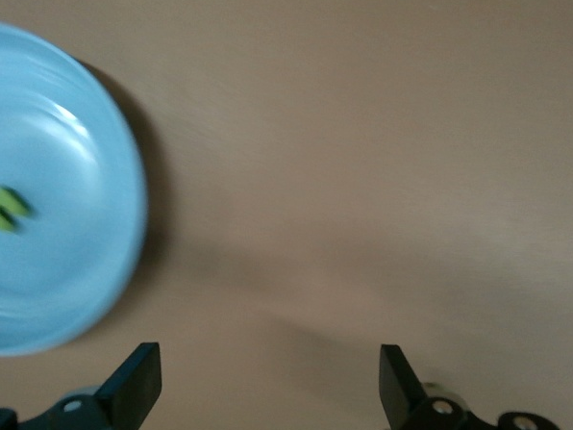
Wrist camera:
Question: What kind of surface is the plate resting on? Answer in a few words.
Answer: A plain tan-brown surface

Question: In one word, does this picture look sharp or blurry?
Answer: Blurry

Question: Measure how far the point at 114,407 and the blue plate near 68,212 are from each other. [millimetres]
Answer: About 166 mm.

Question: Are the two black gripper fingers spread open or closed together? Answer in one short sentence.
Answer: The gripper fingers are spread open.

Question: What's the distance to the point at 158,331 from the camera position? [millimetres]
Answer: Depth: 249 mm.

